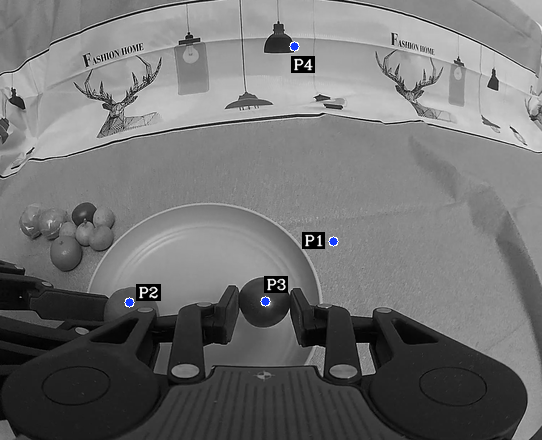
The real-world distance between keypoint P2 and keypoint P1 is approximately 19.4 cm.
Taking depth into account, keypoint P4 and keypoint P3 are 48.1 cm apart.
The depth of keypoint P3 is 13.2 cm.
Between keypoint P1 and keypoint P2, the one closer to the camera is keypoint P2.
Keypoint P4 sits 43.2 cm from the camera.
